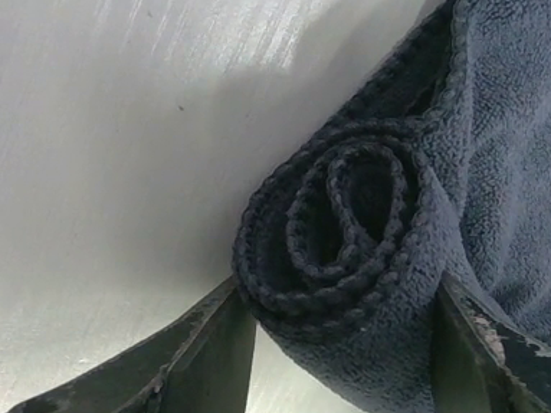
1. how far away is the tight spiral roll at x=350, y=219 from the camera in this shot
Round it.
13 cm.
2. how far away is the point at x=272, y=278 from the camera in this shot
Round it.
13 cm.
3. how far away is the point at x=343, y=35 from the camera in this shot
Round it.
13 cm.
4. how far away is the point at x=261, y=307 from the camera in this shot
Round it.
13 cm.
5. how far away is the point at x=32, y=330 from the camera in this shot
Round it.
13 cm.
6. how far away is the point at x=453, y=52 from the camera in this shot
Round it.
14 cm.
